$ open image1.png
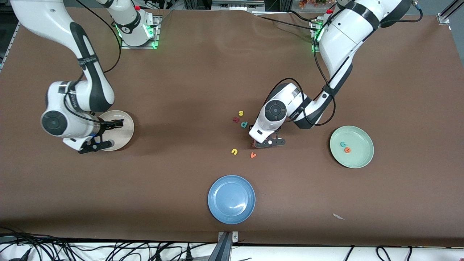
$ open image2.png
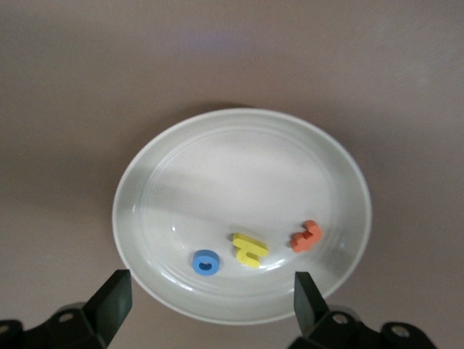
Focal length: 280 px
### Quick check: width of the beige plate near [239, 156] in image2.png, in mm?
196 mm

